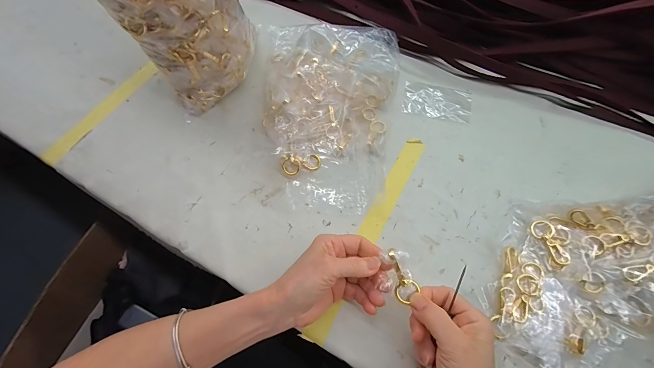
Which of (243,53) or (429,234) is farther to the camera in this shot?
(243,53)

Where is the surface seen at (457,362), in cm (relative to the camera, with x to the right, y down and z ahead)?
(9.9, 13.5, 23.1)

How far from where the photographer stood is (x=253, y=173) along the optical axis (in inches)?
15.07

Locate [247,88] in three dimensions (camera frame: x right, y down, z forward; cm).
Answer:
(-11.1, -13.2, 42.5)

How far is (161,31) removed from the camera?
1.033 ft

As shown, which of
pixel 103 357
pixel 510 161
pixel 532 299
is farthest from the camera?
pixel 510 161

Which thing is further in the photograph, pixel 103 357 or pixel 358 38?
pixel 358 38

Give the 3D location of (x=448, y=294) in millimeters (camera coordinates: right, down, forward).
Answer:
(110, 100, 277)

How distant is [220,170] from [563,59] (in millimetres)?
488

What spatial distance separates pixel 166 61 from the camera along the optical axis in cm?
35.9

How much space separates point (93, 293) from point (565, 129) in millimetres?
925

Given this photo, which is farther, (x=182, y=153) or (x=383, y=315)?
(x=182, y=153)

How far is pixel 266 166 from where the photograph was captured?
0.384m

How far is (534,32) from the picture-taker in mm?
422

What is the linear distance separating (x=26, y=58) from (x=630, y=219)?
0.833m

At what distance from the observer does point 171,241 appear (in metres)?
0.350

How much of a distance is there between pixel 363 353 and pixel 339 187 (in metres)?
0.181

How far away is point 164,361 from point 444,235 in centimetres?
30.8

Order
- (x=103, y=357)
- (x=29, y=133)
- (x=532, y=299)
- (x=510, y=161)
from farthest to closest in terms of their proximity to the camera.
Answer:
(x=29, y=133) > (x=510, y=161) > (x=532, y=299) > (x=103, y=357)

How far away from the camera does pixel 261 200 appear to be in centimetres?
36.9

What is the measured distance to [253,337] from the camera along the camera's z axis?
278 mm

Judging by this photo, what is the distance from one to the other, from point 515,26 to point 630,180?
0.248 meters

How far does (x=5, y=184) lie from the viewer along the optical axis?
135.8 cm
